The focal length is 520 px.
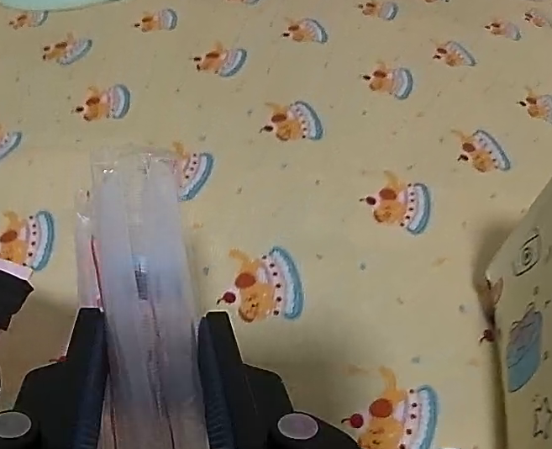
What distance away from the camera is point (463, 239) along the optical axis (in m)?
0.248

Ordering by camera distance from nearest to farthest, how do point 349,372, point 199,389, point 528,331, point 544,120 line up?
point 199,389 → point 528,331 → point 349,372 → point 544,120

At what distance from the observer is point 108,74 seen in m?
0.322

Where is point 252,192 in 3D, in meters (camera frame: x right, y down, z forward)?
(-0.012, -0.016, 0.259)

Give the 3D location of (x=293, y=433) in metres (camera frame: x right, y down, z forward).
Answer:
(0.004, 0.033, 0.079)

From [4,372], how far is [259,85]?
0.227 meters

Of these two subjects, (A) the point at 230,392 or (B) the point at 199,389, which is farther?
(B) the point at 199,389

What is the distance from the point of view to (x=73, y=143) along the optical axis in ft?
0.899

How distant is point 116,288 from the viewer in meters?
0.115

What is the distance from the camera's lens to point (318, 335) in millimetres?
208

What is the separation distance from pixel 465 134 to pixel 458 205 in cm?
6.5

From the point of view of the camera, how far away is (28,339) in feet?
0.632

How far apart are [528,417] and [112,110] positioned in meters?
0.271

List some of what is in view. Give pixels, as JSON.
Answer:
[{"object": "clear plastic packet", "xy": [143, 294]}]

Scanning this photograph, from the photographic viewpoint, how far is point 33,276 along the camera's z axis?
0.701ft

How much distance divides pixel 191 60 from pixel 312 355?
0.224m

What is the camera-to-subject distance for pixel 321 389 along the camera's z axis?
0.192 meters

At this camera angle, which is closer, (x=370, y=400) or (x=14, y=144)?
(x=370, y=400)
